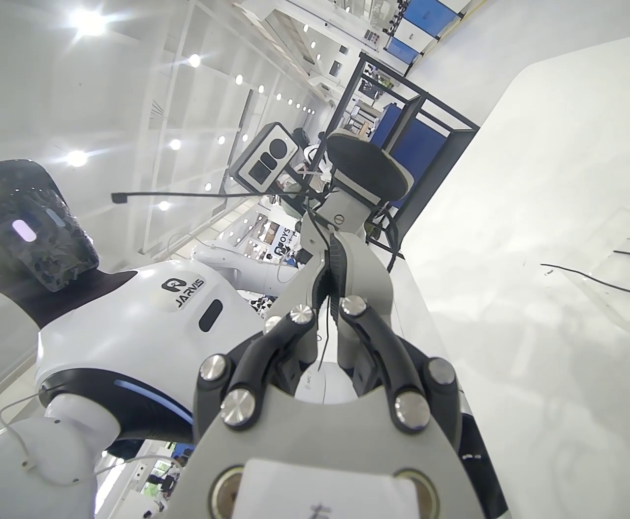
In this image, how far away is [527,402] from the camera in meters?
0.260

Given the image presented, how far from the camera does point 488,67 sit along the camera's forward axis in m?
2.073

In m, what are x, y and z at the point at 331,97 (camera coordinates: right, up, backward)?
(0.448, 3.942, -5.877)

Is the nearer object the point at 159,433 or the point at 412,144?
the point at 159,433

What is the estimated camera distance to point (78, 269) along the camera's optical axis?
37.2 cm

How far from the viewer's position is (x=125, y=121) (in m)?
3.246

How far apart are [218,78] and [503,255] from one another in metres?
5.704

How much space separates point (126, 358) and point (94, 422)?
0.085 metres

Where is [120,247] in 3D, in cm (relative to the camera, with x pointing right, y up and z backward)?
(-361.9, 8.3, -425.3)

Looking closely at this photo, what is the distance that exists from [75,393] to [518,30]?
3351 mm

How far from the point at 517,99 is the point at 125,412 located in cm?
98.5

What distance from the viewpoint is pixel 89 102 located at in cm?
269.6

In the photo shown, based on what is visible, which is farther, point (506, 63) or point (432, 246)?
point (506, 63)

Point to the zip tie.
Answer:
(197, 195)

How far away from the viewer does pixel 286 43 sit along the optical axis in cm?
545.8

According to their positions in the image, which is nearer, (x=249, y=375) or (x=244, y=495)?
(x=244, y=495)

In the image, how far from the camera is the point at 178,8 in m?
2.998

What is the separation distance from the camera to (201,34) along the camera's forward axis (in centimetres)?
360.9
